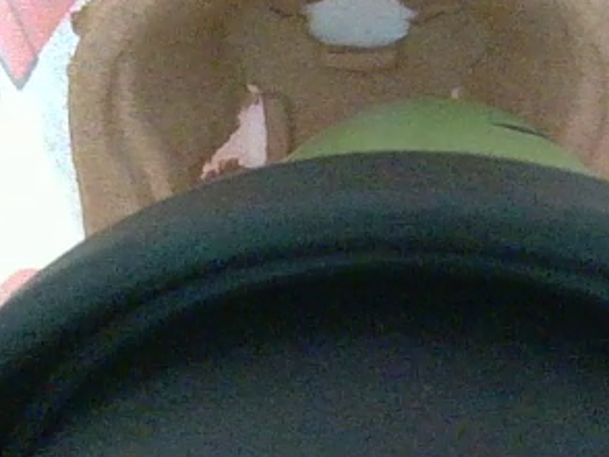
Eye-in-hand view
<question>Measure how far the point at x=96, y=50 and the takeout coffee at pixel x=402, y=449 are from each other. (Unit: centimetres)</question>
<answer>approximately 10.1 cm</answer>
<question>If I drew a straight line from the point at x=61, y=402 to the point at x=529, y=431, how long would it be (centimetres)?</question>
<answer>approximately 4.1 cm</answer>
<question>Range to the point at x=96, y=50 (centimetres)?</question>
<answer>approximately 13.4 cm</answer>
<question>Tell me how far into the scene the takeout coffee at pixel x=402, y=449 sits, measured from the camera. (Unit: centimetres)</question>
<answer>approximately 4.9 cm</answer>
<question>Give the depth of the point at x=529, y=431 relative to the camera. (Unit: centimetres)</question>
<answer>approximately 5.1 cm</answer>
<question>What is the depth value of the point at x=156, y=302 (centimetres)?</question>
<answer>approximately 6.6 cm</answer>
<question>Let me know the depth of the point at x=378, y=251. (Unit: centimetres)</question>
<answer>approximately 6.1 cm</answer>
